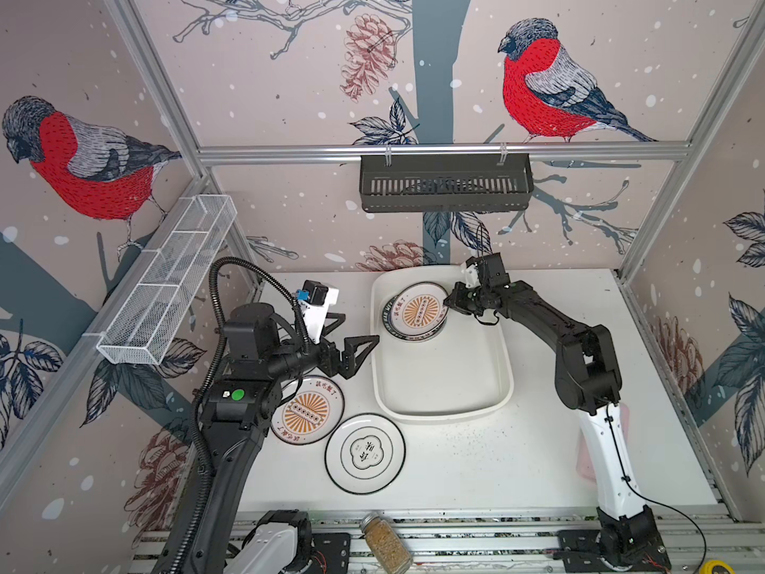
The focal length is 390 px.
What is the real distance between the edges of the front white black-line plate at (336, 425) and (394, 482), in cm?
18.3
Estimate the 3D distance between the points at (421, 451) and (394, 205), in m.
0.58
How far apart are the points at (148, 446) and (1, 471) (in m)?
0.31
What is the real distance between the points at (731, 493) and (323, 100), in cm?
126.8
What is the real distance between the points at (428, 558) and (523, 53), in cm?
104.5
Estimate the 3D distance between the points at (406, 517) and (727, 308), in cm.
81.3
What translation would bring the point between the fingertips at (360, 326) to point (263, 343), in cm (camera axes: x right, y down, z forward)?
-10.9, 1.5, -16.0
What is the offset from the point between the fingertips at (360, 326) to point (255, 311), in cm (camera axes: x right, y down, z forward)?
-12.2, -2.8, -15.7
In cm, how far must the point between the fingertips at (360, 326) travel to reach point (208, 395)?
27.0
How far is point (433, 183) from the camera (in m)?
1.08
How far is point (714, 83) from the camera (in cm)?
84.2
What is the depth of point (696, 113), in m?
0.89
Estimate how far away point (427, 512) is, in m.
0.81
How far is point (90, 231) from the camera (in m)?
0.69
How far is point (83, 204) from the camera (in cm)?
66.4
